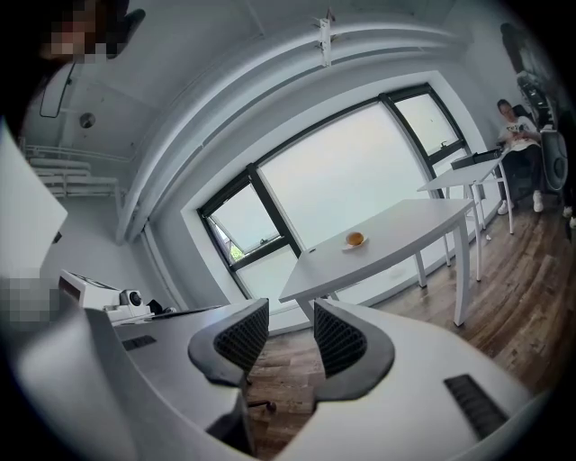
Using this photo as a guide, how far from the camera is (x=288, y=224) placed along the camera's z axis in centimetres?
140.1

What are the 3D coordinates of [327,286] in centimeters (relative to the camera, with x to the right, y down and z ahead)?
(14.1, 21.2, 46.6)

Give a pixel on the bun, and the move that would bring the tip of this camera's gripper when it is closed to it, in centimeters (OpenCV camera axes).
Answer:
(355, 239), offset (32.1, -0.6, 48.9)

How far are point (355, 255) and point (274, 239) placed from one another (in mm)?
995

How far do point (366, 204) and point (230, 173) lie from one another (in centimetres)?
144.9

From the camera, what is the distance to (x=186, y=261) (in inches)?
56.79

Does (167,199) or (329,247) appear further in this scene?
(167,199)

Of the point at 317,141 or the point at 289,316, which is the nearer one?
the point at 317,141

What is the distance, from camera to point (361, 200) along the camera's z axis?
1264 mm

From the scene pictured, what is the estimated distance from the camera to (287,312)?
1505 mm

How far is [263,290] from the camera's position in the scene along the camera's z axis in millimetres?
1653

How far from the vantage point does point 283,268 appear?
1528 millimetres

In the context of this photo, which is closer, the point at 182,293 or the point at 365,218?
the point at 365,218

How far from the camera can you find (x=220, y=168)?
1155 millimetres

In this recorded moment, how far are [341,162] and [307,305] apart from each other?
1.313 meters

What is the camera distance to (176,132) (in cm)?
69.6

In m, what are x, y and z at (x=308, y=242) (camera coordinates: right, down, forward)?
(0.212, 0.149, 1.453)

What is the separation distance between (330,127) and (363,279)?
1483 mm
